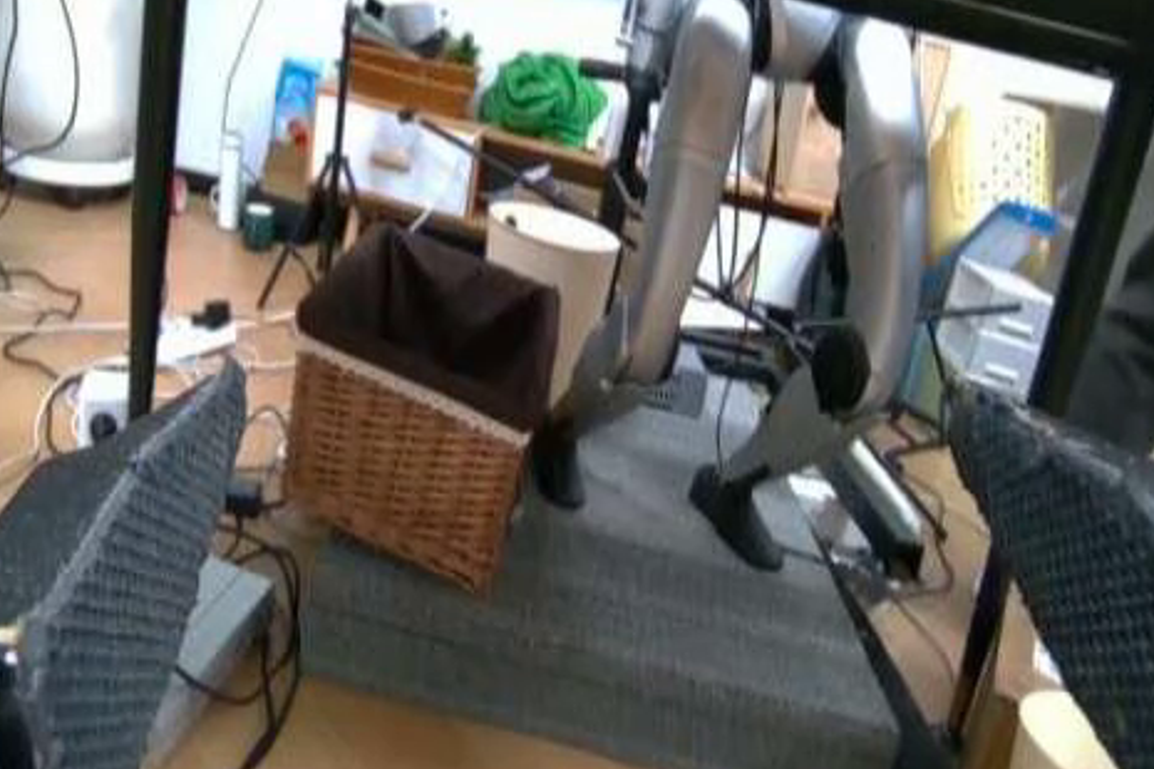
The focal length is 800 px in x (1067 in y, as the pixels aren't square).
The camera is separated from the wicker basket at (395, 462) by 1.01 m.
